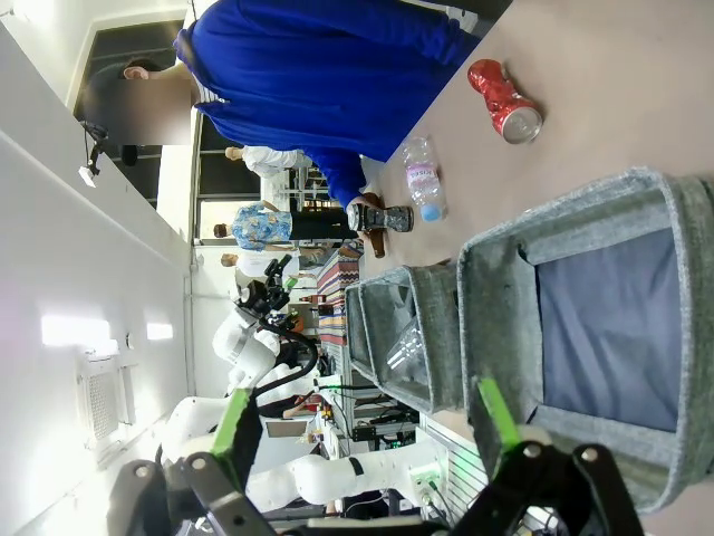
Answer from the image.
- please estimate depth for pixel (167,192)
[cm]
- 493 cm
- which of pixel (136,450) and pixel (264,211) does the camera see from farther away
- pixel (264,211)
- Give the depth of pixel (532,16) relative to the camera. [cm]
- 38 cm
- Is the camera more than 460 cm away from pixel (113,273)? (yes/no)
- no
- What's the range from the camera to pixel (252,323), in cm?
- 103 cm
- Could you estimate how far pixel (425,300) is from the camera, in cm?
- 54 cm
